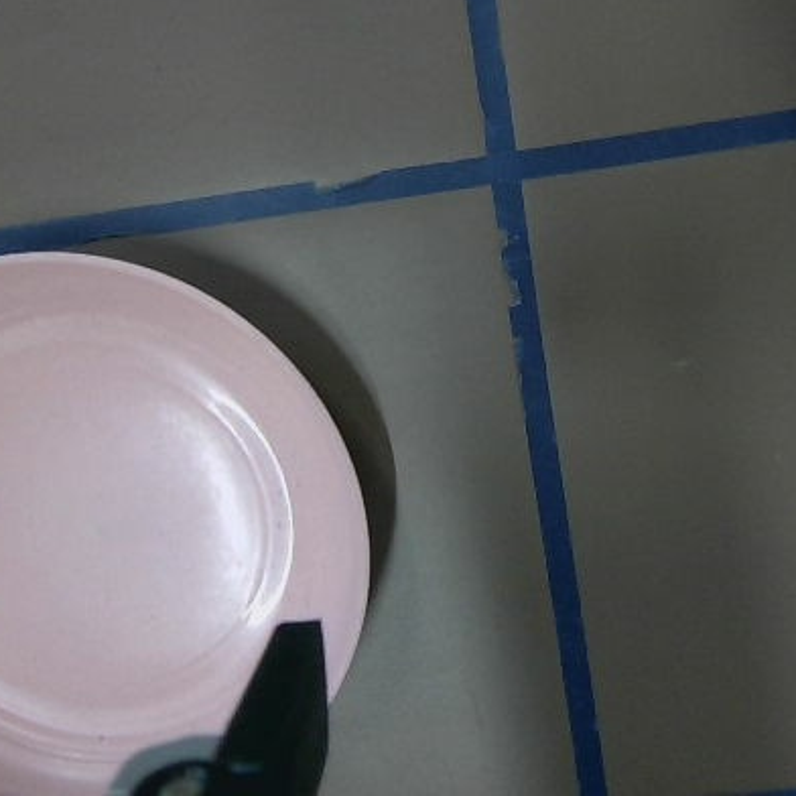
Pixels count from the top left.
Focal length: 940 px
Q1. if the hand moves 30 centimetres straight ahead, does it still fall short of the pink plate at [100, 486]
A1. no

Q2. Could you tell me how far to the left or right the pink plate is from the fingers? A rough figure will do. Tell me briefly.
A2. For the pink plate: 15 centimetres left.

